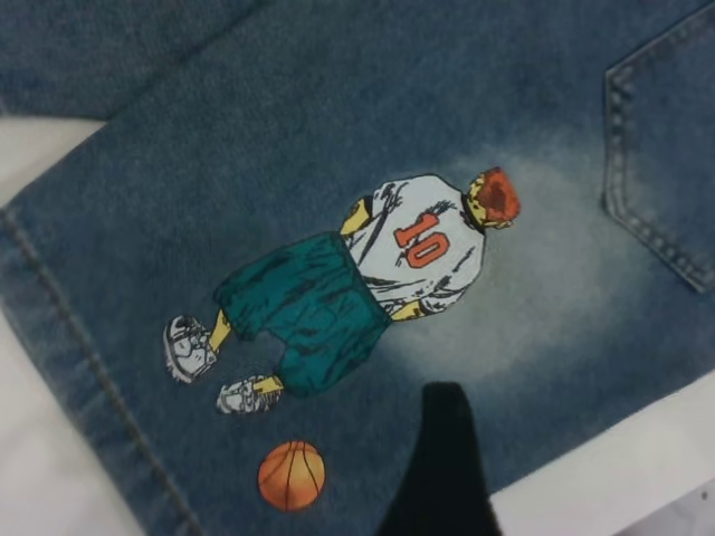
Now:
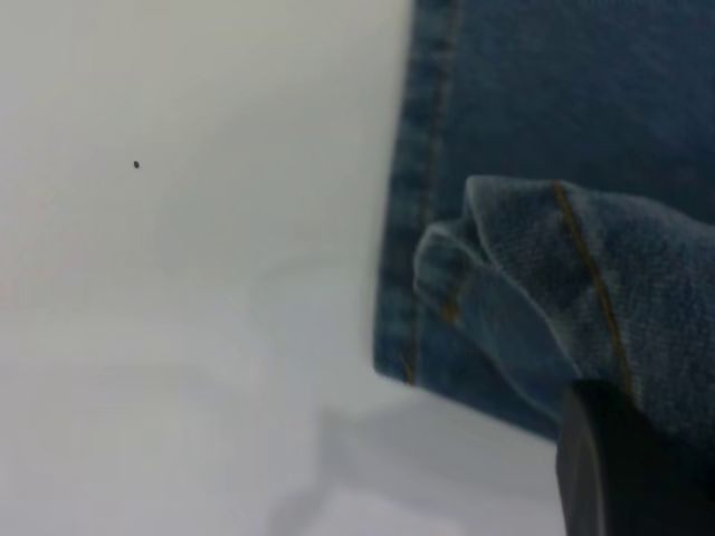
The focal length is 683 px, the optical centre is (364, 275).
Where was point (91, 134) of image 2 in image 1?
out of view
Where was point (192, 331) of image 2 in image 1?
out of view
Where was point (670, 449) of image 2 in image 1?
on the gripper
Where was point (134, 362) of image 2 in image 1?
out of view
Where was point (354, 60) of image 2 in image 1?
out of view
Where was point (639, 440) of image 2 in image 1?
on the gripper
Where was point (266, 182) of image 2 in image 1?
out of view
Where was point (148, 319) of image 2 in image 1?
out of view
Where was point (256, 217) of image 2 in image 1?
out of view
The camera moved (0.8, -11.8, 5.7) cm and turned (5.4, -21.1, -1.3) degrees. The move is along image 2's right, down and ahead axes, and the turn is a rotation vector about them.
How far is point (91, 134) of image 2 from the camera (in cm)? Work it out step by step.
In image 1: out of view, so can't triangulate
Depth by eye ≈ 28.0 cm
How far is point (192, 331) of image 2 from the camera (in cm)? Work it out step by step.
In image 1: out of view, so can't triangulate
Depth by eye ≈ 25.5 cm
